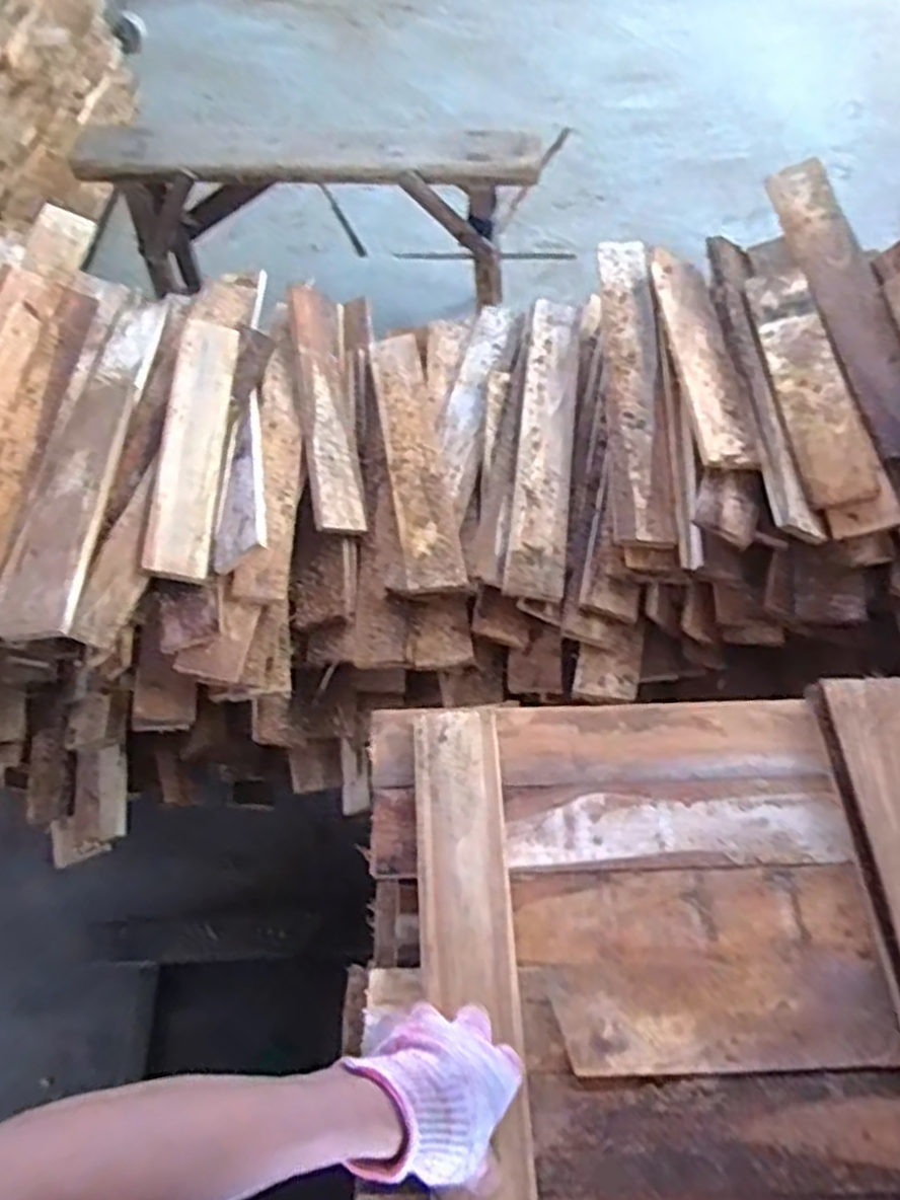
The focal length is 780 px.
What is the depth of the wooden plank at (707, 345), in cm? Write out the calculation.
Edge pixels: (666, 250), (731, 470)
Physical span ≈ 29.6 cm
Span in the image = √((731 - 666)² + (470 - 250)²) = 229 px
Distance = focal length × physical span / span in the image = 780 × 29.6 / 229 = 100.8 cm
